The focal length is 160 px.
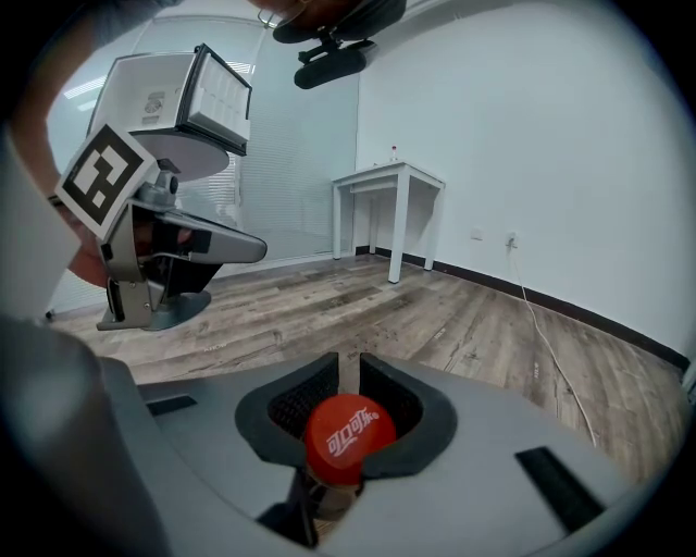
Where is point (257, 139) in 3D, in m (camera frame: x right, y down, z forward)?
(-0.702, -0.986, 0.937)

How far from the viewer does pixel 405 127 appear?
1218mm

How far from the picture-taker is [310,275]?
1149mm

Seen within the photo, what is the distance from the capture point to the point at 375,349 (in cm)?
50.5

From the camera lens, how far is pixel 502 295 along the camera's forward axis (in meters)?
0.903

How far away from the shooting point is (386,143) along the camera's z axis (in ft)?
4.631

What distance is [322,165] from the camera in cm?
131.8

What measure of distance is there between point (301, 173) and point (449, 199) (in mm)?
1234

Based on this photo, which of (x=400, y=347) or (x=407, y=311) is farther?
(x=407, y=311)

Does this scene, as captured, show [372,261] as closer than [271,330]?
No

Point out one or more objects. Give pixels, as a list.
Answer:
- red cap (348,436)

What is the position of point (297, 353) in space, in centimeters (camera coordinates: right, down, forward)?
(-16.7, 25.6, 46.8)

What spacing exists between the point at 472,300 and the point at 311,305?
913 millimetres

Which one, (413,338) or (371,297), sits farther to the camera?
(371,297)

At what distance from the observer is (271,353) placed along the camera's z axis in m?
0.456

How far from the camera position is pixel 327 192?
56.47 inches

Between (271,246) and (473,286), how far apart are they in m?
1.610

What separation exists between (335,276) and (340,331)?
0.587 m
